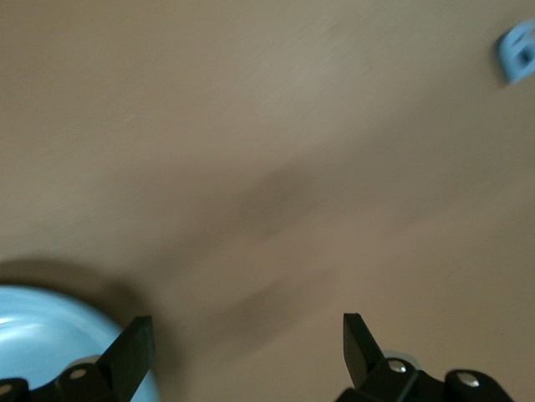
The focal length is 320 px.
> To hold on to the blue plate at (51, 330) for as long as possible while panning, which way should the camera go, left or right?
left
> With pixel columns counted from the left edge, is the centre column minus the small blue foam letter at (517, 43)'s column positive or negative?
negative
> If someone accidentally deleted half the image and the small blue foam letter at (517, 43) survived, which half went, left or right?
left
